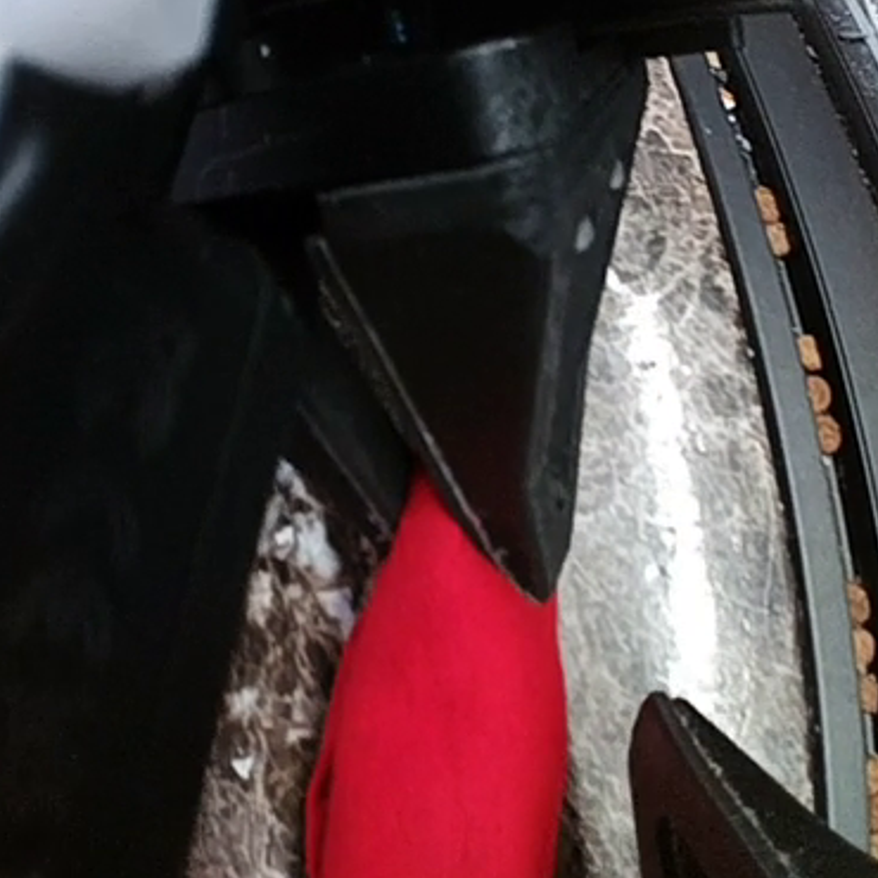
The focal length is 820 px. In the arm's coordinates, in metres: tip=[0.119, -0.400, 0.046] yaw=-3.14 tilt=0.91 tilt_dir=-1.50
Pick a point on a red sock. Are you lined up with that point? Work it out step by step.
Red sock: pixel (442, 762)
Spot straight below the gripper: (394, 744)
Gap right in the picture ≈ 0.006 m
Gap up in the picture ≈ -0.002 m
Picture right, in the arm's axes = (cos(yaw), sin(yaw)) = (cos(-3.14), sin(-3.14)) = (-1.000, -0.002)
Picture up, in the arm's axes = (-sin(yaw), cos(yaw)) = (0.002, -1.000)
Move = gap right × picture right + gap up × picture up = 0.006 × (-1.000, -0.002) + (-0.002) × (0.002, -1.000) = (-0.006, 0.002) m
New position = tip + move = (0.119, -0.400) + (-0.006, 0.002) = (0.113, -0.398) m
Length of the move = √((-0.006)² + 0.002²) = 0.006 m
Lined up (within 0.02 m)? 0.006 < 0.02, so yes
